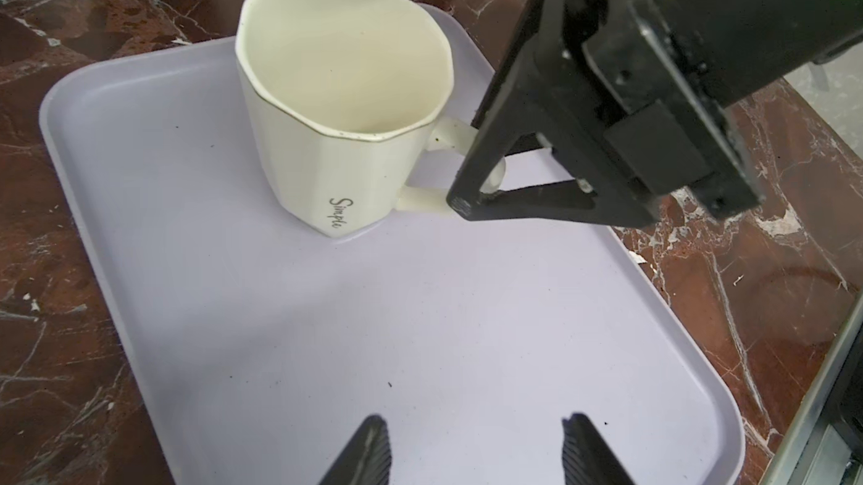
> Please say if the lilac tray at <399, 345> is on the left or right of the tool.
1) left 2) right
1)
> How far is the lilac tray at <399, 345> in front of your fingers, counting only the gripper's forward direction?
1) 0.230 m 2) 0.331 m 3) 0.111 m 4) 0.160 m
3)
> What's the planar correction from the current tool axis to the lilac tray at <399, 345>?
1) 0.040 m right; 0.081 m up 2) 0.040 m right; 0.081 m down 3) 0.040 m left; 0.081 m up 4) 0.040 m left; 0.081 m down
4)
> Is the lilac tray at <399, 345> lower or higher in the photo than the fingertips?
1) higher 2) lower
1)
